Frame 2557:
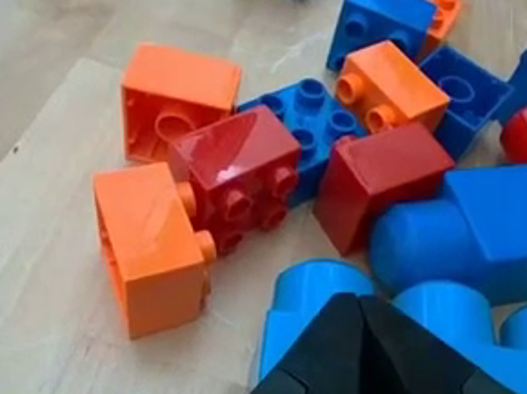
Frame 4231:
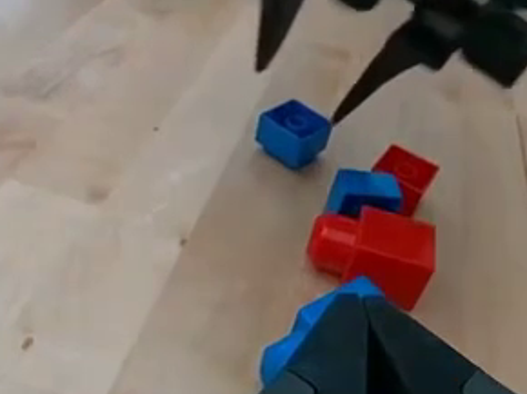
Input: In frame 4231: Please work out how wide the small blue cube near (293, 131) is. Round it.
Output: 0.04m.
